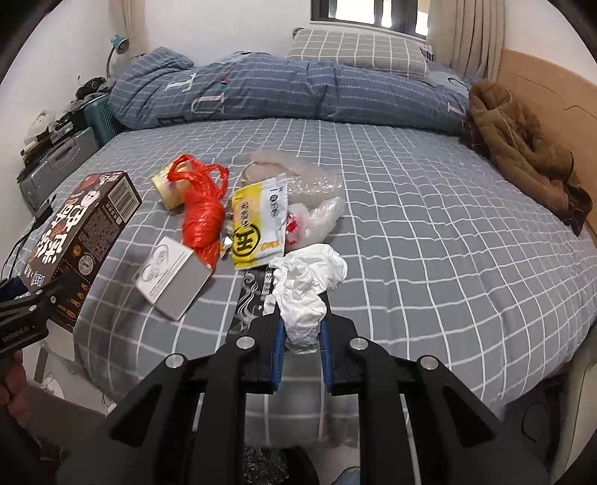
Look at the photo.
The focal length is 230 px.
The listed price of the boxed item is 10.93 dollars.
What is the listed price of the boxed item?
10.93 dollars
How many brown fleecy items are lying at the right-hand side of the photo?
There is one brown fleecy item.
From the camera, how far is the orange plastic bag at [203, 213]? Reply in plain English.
Estimated at 0.272 m.
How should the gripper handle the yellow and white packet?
It should grasp the packet gently by an edge so as not to crush or tear it.
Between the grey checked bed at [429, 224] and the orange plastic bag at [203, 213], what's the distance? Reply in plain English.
Estimated: 0.337 m.
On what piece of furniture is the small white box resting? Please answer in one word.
Bed
